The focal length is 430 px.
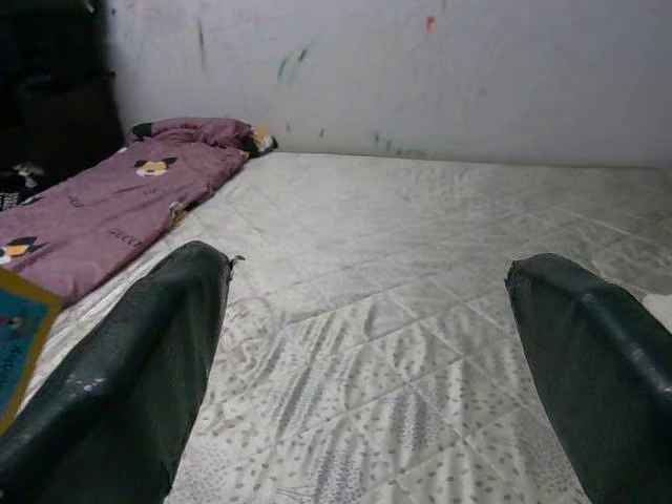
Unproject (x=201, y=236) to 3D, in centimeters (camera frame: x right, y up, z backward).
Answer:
(-30.3, 2.4, -95.4)

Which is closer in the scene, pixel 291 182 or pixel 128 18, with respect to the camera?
pixel 291 182

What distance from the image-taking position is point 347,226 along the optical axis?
97.1 centimetres

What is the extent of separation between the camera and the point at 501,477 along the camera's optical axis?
1.505 ft

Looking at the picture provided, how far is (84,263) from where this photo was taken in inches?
32.72

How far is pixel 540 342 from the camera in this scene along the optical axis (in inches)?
3.48

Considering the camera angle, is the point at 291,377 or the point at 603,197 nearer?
the point at 291,377

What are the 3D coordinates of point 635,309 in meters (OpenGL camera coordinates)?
(0.048, -0.010, -0.069)

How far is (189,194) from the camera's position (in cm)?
110.4

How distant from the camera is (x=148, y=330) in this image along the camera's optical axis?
0.210ft

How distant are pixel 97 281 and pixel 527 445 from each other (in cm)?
75.6

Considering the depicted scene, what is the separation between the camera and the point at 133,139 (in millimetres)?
1497

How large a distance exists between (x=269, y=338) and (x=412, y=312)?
9.20 inches

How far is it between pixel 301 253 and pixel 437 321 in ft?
1.04

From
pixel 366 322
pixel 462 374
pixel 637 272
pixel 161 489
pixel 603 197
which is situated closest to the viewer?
pixel 161 489

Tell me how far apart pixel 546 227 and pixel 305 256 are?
532mm

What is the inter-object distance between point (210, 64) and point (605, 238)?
4.109ft

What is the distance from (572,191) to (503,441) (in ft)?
2.67

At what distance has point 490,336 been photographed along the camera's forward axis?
2.125 feet

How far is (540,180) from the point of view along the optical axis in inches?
45.83

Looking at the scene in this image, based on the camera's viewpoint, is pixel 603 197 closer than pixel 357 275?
No

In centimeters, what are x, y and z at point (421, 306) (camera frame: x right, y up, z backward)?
(14.1, -9.8, -71.5)

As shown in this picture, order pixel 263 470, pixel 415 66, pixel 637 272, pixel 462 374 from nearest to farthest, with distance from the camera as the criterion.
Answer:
pixel 263 470, pixel 462 374, pixel 637 272, pixel 415 66
